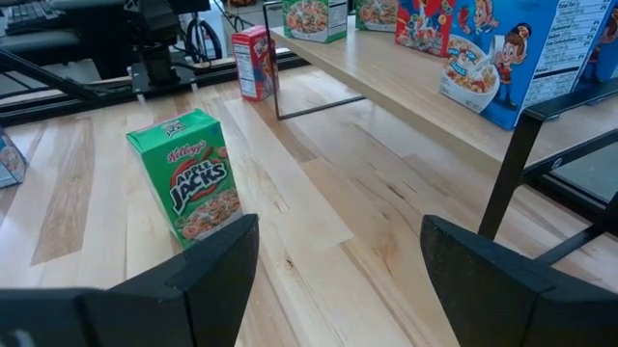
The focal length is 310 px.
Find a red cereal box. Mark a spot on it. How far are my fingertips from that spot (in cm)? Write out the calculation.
Where the fingertips would meet: at (343, 229), depth ≈ 10.9 cm
Red cereal box: at (249, 41), depth ≈ 54.0 cm
Forward = object depth - fingertip depth = 54.0 - 10.9 = 43.1 cm
Right of the fingertips ≈ -12.1 cm
Down from the fingertips ≈ -25.2 cm
Straight-line distance = sqrt(forward^2 + right^2 + down^2) = sqrt(43.1^2 + (-12.1)^2 + (-25.2)^2) = 51.4 cm
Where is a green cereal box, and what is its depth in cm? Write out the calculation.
Position in the image: (179, 146)
Opposite edges: (155, 191), (227, 158)
Span in the image = sqrt((227 - 155)^2 + (191 - 158)^2) = 79 px
Actual span ≈ 7.1 cm
Distance = focal length * actual span / span in the image = 310 * 7.1 / 79 = 27.9 cm
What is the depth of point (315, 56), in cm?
34.3
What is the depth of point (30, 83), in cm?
70.5
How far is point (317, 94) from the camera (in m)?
0.62
